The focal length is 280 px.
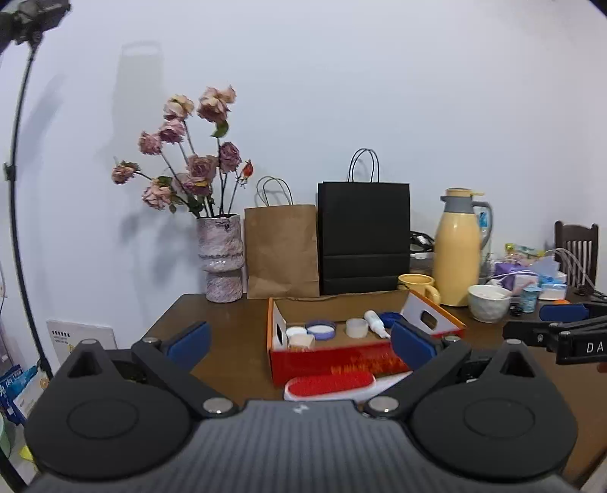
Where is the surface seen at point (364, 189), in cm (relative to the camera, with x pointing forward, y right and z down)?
(73.7, 16.6, -17.0)

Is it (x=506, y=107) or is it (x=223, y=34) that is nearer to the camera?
(x=223, y=34)

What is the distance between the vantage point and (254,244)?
0.806 meters

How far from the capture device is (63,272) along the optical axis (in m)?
0.821

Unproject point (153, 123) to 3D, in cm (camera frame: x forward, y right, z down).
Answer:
(75.9, -48.2, -42.2)

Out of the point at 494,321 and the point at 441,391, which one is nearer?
the point at 441,391

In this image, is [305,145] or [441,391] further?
[305,145]

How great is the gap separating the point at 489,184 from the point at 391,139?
422mm

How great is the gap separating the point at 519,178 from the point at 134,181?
1428 millimetres

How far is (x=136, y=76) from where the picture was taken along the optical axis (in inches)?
28.24

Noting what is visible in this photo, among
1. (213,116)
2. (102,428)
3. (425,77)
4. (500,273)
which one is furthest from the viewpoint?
(425,77)

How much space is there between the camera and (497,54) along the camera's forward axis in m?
0.761

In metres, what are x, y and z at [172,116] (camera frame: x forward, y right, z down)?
(0.558, -0.304, -0.319)

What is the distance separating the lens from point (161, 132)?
0.531 meters

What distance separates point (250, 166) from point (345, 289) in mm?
415

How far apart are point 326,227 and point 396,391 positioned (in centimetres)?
69.3

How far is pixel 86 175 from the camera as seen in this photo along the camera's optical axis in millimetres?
767

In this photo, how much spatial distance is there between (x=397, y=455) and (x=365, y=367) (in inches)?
15.36

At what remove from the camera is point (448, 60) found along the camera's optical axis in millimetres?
766

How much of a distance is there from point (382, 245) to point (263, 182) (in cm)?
39.0

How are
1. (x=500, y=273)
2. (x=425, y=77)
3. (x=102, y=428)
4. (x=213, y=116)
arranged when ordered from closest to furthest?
(x=102, y=428)
(x=213, y=116)
(x=500, y=273)
(x=425, y=77)

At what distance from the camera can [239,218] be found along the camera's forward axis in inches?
30.57

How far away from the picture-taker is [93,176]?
772 mm
